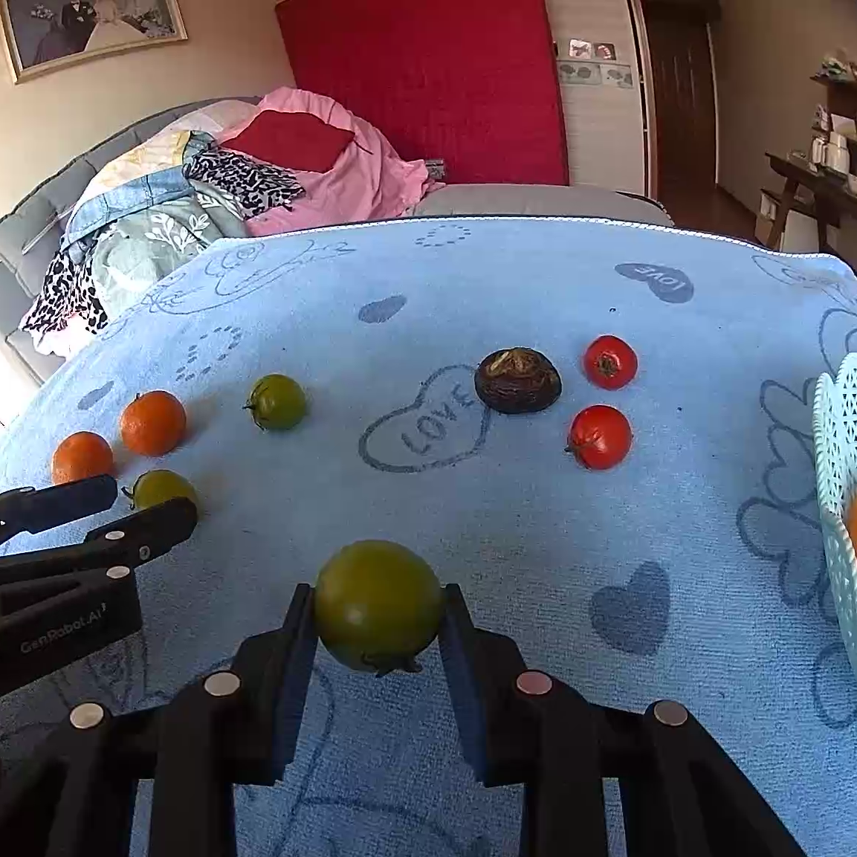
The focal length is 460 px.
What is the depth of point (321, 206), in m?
1.181
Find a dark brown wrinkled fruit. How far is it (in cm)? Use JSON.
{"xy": [518, 379], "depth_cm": 19.8}
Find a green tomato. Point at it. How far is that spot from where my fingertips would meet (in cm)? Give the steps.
Where the fingertips would meet: pixel (377, 610), depth ≈ 12.9 cm
Green tomato: pixel (379, 602), depth ≈ 10.2 cm
Forward = object depth - fingertip depth = 10.2 - 12.9 = -2.7 cm
Right of the fingertips ≈ 0.0 cm
Down from the fingertips ≈ -1.0 cm
Total distance = √(forward² + right² + down²) = √((-2.7)² + 0.0² + (-1.0)²) = 2.9 cm
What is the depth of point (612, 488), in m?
0.170
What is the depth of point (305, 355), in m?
0.280
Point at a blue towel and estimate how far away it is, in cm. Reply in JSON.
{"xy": [526, 296], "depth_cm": 28.3}
